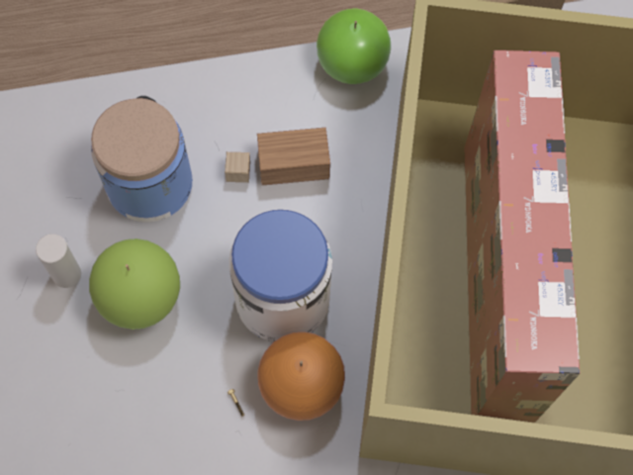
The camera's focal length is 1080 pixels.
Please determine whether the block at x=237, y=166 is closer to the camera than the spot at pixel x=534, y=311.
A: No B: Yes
A
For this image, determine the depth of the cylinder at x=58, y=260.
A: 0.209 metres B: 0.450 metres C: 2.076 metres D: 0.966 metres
D
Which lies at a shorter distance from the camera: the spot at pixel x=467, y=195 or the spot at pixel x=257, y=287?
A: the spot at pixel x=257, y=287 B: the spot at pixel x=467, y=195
A
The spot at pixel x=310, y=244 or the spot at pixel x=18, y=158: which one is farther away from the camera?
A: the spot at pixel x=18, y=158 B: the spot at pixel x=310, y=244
A
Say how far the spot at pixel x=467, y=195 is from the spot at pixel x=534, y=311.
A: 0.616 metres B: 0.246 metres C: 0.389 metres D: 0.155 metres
B
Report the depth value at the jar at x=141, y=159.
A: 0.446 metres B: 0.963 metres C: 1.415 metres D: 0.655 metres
B
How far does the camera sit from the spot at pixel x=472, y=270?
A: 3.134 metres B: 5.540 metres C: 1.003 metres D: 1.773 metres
C
